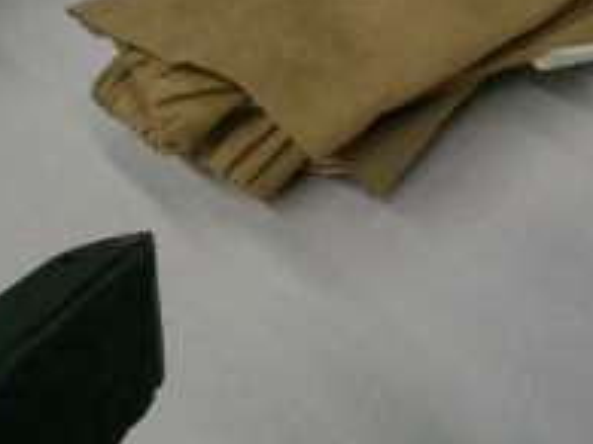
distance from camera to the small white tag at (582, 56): 18.7 cm.
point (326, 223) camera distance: 21.0 cm.
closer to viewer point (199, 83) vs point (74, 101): Point (199, 83).
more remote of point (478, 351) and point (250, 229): Point (250, 229).
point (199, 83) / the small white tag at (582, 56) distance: 11.7 cm.
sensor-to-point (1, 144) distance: 29.7 cm.
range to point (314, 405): 17.4 cm.
